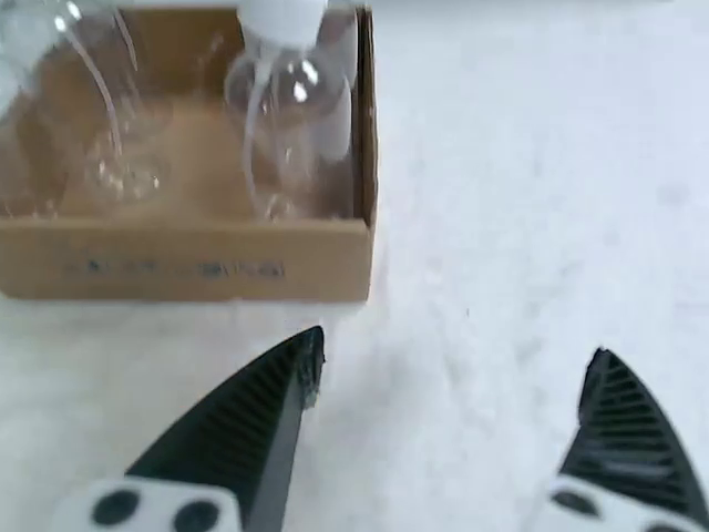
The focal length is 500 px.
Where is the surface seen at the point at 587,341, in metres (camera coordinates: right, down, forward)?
(0.094, 0.032, 0.211)

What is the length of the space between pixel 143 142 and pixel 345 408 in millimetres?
196

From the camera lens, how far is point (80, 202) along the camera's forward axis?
25.8cm

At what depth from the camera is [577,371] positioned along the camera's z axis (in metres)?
0.204

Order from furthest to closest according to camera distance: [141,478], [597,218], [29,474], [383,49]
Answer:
[383,49] → [597,218] → [29,474] → [141,478]

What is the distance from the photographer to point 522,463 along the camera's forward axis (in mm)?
178

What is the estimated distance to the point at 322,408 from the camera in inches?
7.47

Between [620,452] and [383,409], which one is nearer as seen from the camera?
[620,452]

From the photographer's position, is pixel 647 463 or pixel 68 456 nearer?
pixel 647 463

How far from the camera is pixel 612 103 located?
305 millimetres

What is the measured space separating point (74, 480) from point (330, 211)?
155 millimetres

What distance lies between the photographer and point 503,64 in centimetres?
32.8

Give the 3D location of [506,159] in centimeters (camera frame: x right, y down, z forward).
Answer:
(7.8, -5.9, 27.3)

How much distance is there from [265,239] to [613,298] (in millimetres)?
152

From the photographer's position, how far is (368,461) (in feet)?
0.585

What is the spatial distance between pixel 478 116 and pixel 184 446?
0.260m

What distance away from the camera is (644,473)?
8.7cm

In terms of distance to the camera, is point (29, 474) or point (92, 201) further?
point (92, 201)

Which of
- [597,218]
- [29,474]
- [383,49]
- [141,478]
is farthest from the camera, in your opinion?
[383,49]

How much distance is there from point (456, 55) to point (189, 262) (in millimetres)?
235

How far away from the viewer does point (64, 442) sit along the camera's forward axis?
0.607ft

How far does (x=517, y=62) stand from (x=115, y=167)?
0.256 meters

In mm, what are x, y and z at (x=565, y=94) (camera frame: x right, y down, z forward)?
(125, -106, 310)
